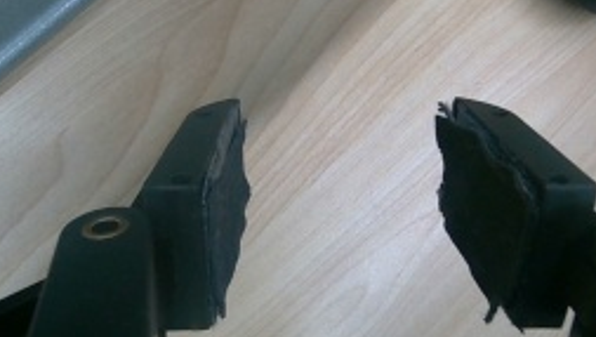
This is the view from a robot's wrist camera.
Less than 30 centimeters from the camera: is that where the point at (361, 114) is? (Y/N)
Y
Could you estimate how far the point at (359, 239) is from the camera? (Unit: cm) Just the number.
22.3
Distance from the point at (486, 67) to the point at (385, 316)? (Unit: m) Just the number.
0.124
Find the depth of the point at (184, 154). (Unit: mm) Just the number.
91
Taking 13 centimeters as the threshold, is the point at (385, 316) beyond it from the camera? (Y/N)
Y
